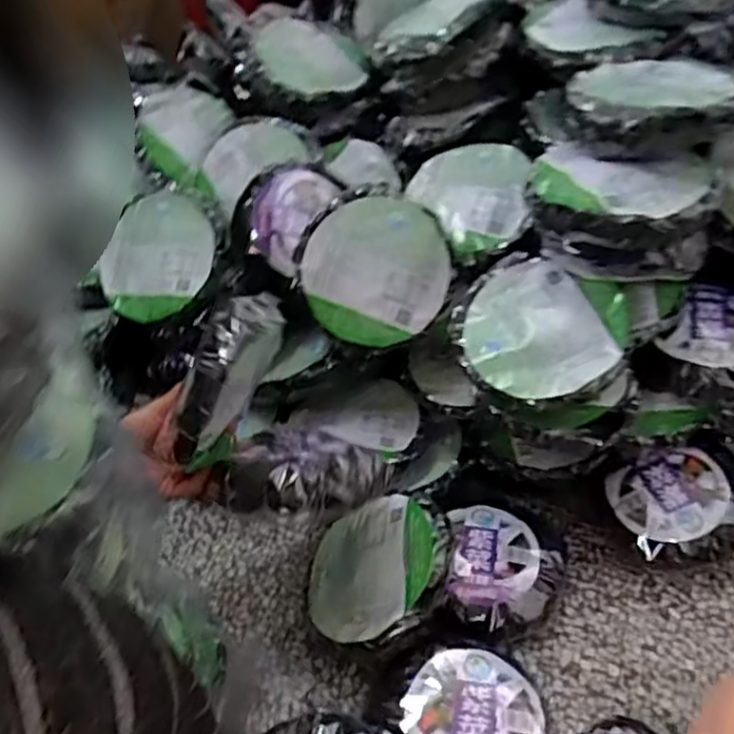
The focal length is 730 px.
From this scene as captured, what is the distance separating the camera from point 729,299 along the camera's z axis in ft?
2.432

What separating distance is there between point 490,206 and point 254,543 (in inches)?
17.84

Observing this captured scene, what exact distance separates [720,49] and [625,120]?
0.350 m

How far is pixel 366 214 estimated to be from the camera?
739mm

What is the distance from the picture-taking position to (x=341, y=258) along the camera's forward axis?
2.406 feet

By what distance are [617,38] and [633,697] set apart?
24.64 inches

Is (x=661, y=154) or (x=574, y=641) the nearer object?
(x=661, y=154)

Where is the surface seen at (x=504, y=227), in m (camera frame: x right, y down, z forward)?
(0.146, -0.148, 0.779)

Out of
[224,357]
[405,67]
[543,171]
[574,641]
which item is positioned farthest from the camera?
[405,67]

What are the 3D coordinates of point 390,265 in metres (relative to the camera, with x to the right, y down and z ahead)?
(0.023, -0.102, 0.740)

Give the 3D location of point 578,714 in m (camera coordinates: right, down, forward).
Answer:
(0.195, 0.320, 0.675)

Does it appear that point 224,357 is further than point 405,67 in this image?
No

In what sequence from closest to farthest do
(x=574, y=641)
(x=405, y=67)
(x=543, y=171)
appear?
1. (x=543, y=171)
2. (x=574, y=641)
3. (x=405, y=67)

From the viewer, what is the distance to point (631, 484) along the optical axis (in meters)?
0.777

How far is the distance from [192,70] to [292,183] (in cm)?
38.6

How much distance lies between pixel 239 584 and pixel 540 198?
0.504 m

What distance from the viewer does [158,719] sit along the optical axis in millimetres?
275

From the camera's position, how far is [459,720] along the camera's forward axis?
62.8 centimetres

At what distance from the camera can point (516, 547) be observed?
74.3 cm

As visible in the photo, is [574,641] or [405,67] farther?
[405,67]

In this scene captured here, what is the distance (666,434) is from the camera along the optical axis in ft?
2.405

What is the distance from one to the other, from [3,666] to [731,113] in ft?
2.098

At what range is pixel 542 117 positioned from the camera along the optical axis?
79.0 centimetres
